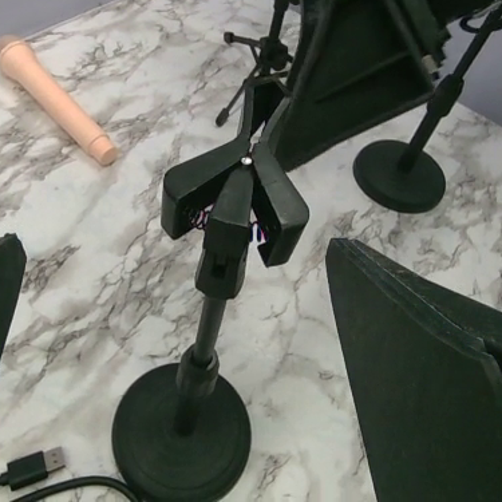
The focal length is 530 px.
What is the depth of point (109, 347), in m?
0.459
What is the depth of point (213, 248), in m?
0.189
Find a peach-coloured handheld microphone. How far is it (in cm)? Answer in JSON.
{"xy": [16, 59], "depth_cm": 64.4}
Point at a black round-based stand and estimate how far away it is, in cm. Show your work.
Position in the image: (168, 465)
Edges: (113, 433), (251, 433)
Apparent size = 251 − 113 = 138 px
True size ≈ 10.8 cm
Distance from the camera = focal length × true size / apparent size = 530 × 10.8 / 138 = 41.5 cm
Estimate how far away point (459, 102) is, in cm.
79.6
